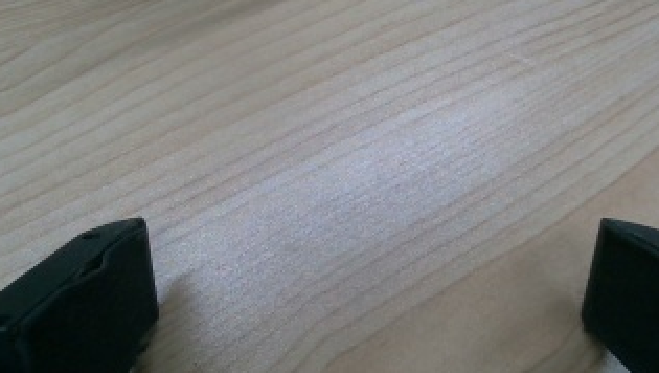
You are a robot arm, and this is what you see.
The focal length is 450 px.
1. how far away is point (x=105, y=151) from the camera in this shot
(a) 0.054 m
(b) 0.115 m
b
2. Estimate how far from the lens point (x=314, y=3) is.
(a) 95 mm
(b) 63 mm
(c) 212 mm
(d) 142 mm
d
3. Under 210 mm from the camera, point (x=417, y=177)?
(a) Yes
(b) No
a
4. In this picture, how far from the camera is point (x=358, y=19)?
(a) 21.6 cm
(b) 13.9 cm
b
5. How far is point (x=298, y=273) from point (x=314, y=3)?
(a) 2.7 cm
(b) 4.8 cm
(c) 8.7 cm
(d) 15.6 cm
c
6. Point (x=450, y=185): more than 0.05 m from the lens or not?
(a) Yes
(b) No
a
